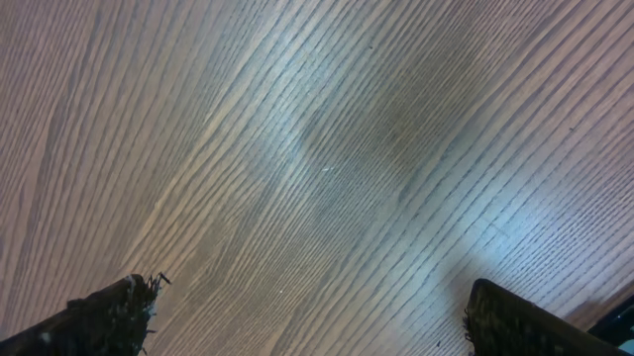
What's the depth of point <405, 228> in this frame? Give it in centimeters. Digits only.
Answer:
27.1
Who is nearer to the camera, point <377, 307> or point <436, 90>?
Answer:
point <436, 90>
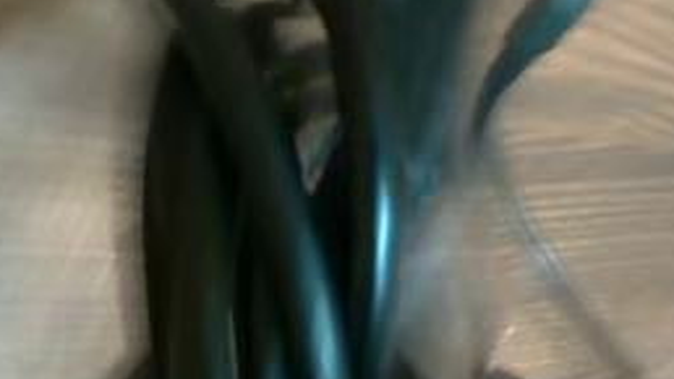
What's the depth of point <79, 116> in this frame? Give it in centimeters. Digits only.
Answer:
17.9
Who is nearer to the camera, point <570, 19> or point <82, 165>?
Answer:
point <82, 165>
